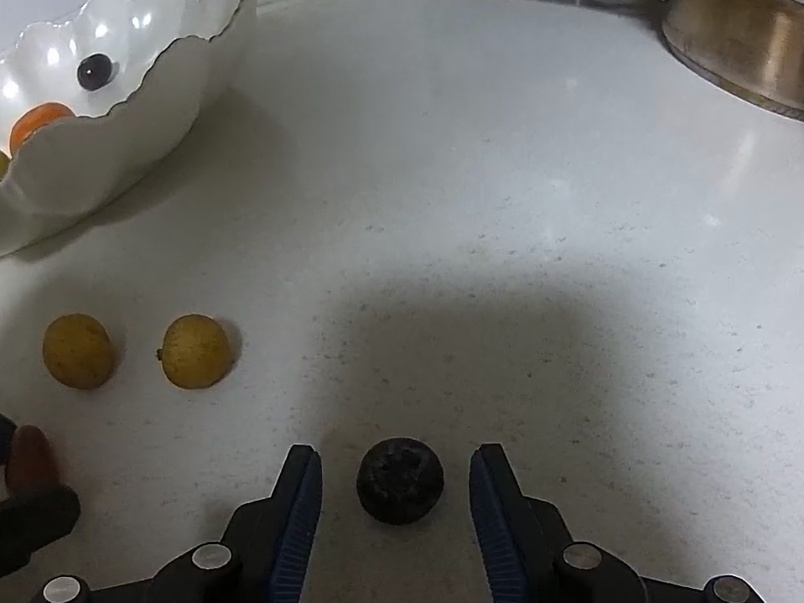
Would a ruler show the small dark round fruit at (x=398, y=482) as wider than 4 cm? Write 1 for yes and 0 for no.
0

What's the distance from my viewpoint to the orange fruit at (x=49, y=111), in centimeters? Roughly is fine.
23

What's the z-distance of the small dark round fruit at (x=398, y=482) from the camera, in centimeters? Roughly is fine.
12

